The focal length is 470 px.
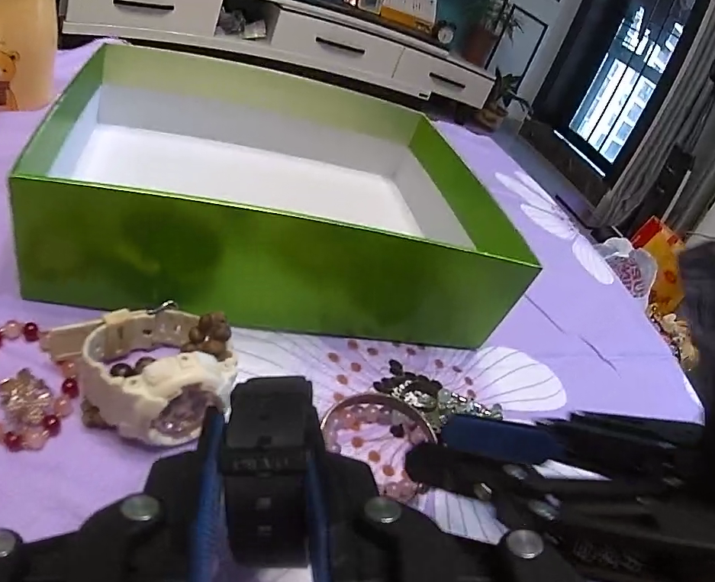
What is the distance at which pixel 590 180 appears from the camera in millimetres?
2563

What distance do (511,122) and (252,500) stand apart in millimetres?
3156

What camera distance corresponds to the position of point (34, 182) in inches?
5.83

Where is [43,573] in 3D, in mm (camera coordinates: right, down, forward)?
(-47, 46, 51)

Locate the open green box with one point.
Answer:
[259, 266]

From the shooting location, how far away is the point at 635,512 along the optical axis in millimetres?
109

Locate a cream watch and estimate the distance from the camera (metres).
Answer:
(157, 383), 0.152 metres

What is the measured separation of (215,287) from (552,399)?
240 mm

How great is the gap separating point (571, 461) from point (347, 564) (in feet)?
0.499

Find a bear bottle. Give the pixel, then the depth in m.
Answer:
(19, 45), 0.263 m

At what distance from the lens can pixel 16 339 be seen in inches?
6.74

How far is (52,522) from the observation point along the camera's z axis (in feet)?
0.420

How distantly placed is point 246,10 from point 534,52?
180.5 centimetres

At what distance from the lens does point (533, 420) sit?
0.282 metres

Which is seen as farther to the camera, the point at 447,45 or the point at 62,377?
the point at 447,45

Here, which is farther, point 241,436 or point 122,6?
point 122,6

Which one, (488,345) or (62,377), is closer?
(62,377)

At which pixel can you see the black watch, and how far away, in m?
(265, 465), 0.098 m

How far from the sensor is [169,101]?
328mm

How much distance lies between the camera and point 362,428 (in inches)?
8.82

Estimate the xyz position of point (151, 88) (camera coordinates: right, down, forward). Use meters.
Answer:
(-0.154, -0.161, 0.316)
